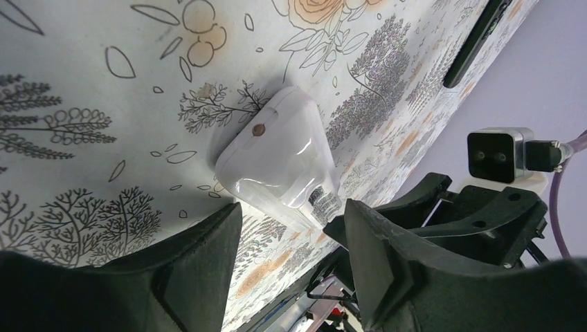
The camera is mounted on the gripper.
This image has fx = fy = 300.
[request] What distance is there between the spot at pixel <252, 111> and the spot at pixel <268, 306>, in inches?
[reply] 13.7
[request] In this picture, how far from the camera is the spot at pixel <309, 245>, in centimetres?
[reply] 35.8
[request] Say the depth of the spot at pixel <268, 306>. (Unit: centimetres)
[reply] 39.5
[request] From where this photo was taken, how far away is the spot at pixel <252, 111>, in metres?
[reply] 0.114
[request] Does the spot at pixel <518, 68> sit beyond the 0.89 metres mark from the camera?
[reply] no
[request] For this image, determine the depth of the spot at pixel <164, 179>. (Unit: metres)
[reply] 0.100
